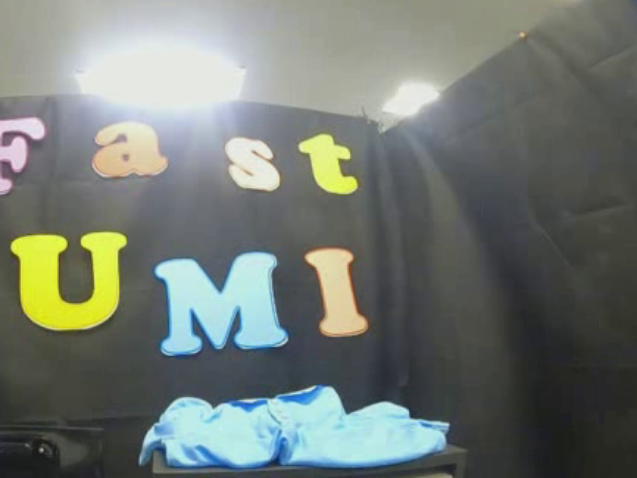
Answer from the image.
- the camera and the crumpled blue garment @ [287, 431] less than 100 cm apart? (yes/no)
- Yes
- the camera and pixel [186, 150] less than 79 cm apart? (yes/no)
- No
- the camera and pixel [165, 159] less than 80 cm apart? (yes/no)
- No
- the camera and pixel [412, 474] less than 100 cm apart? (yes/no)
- Yes
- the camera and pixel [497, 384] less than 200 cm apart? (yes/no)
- Yes
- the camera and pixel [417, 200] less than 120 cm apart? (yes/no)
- No
